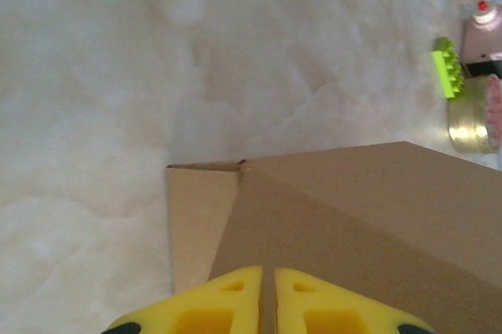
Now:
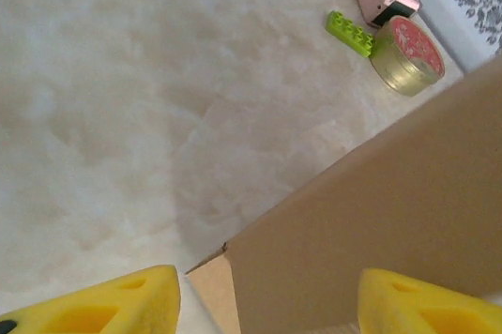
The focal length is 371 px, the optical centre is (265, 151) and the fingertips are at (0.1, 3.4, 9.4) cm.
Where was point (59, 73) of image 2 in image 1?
out of view
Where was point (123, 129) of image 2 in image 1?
[248, 73]
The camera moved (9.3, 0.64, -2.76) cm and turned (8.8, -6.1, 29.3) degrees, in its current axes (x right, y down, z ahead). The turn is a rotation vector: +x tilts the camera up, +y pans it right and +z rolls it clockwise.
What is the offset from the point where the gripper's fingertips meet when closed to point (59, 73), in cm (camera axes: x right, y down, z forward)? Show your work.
In image 1: out of view, so can't triangulate
Depth by eye ≈ 23.5 cm
Right of the camera ≈ -13.2 cm
Down from the camera ≈ -5.0 cm
From the fingertips = (right, down, depth) - fingertips = (-13.2, -5.0, 23.5) - (0.1, 3.4, 9.4) = (-13.3, -8.4, 14.1) cm
Is that point where the fingertips would close? no
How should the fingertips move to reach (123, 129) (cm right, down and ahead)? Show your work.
In image 1: (248, 73)
Lens distortion: small
Corrected for the turn = (248, 73) rotated by (-8.8, 6.1, -29.3) degrees = (265, 137)
Shift in x = 265 - 123 = 142 px
Pixels from centre = 265 - 265 = 0 px
Depth = (focal length * move right - pixels from centre * move ahead) / shift = (371 * 9.3 - 0 * (-2.76)) / 142 = (3450.3 - 0) / 142 = 3450.3 / 142 = 24.3 cm
Right of the camera = (x - centre x) * depth / focal length = (123 - 265) * 24.3 / 371 = -9.3 cm
Down from the camera = (y - centre y) * depth / focal length = (129 - 151) * 24.3 / 371 = -1.4 cm
From the fingertips = (right, down, depth) - fingertips = (-9.3, -1.4, 24.3) - (0.1, 3.4, 9.4) = (-9.4, -4.8, 14.9) cm
Is that point where the fingertips would close? no
